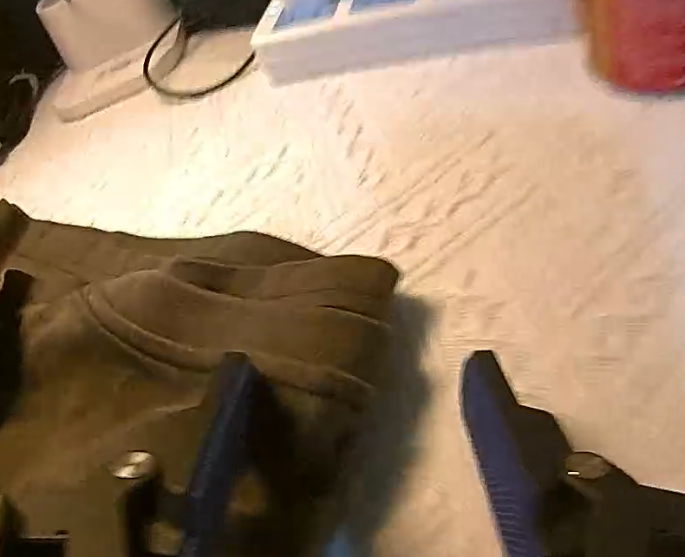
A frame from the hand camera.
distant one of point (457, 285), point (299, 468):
Point (457, 285).
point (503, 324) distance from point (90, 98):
29.8 cm.
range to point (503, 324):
14.8 cm.
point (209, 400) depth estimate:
10.2 cm.
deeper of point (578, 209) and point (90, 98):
Point (90, 98).
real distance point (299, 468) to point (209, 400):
3.6 cm.
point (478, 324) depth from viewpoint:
15.1 cm.
